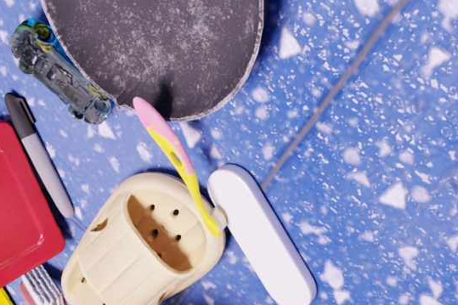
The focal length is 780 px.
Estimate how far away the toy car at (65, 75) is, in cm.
66.0
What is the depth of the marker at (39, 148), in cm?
76.9
